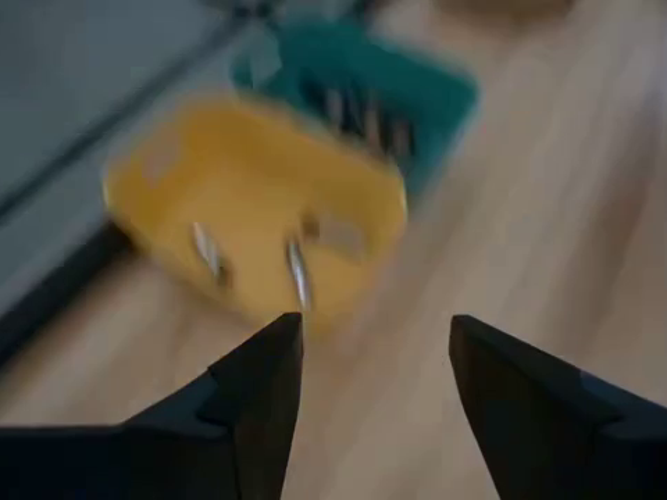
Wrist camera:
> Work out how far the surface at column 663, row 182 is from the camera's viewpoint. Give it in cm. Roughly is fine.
32 cm
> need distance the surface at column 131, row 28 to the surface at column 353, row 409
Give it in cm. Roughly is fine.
196 cm
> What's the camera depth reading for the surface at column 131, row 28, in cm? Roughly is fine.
175 cm
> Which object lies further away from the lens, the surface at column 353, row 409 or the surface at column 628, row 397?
the surface at column 353, row 409
